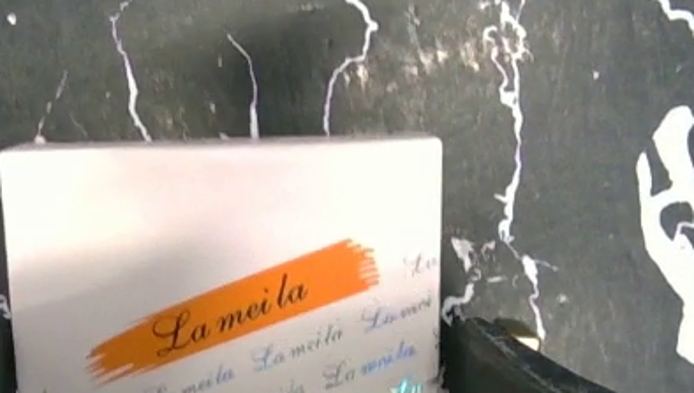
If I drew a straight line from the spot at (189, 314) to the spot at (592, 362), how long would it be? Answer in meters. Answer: 0.082 m.
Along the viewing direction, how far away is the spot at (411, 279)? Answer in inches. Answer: 5.4 in.
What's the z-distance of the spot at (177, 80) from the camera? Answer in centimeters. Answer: 14.4 cm.
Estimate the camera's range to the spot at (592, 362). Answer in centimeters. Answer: 15.8 cm.
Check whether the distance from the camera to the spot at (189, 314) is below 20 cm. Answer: Yes.
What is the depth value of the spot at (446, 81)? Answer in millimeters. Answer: 149 mm.
